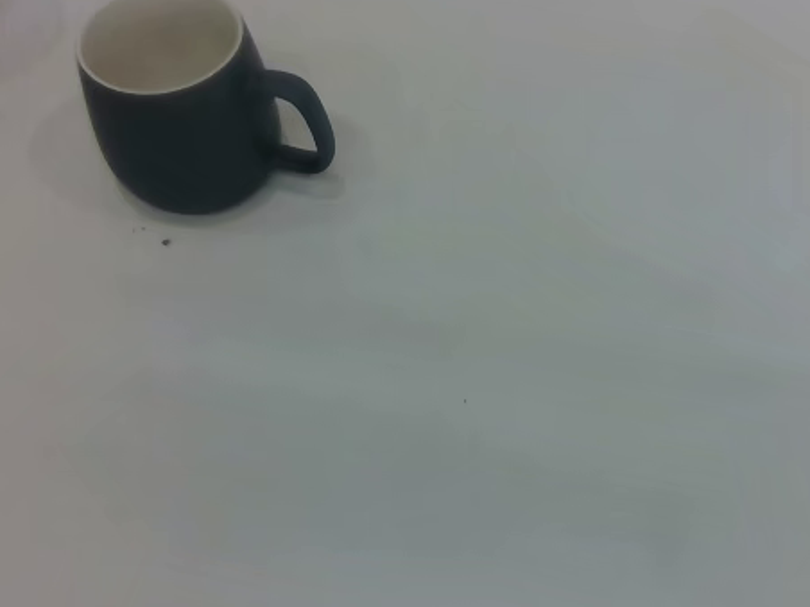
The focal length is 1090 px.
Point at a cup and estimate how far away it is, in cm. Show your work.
Position in the image: (180, 92)
Opposite edges: (96, 132), (263, 67)
Size in pixels = sqrt((263 - 96)^2 + (132 - 67)^2) = 179 px
True size: about 9.0 cm
Depth = focal length * true size / size in pixels = 1090 * 9.0 / 179 = 54.8 cm
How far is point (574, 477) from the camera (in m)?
0.51
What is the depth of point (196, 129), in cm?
52.1
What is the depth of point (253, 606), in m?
0.48
